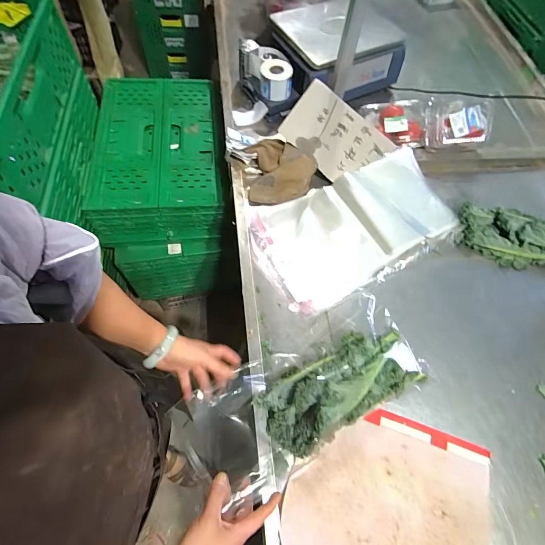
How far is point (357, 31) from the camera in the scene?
800mm

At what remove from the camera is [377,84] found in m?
0.998

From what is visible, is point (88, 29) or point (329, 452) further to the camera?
point (88, 29)

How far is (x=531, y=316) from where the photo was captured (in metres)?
0.724

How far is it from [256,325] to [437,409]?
379mm

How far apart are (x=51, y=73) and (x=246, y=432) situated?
1.193 m

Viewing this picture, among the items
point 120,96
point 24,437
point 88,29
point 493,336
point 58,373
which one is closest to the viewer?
point 24,437

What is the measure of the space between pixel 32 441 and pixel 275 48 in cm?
101.1

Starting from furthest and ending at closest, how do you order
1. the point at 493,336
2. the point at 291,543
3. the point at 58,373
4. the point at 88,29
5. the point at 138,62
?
the point at 138,62
the point at 88,29
the point at 493,336
the point at 291,543
the point at 58,373

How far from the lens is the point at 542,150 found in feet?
3.046

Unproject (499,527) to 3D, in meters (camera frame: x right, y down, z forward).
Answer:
(0.375, 0.421, 0.531)

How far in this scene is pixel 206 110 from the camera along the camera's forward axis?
1.071 meters

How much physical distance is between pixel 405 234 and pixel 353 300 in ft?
0.721

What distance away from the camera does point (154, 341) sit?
47.2 cm

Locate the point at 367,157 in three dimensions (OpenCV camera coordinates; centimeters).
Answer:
(25.0, -30.1, 84.6)

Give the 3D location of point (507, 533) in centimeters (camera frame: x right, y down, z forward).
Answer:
(38.7, 42.9, 52.9)

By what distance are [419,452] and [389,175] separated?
2.042 feet

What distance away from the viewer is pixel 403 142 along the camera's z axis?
85.8cm

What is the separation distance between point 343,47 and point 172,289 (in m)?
0.884

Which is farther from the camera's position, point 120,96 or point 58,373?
point 120,96

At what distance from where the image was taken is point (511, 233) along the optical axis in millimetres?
769

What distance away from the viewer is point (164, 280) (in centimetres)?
107.2

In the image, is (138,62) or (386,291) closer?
(386,291)
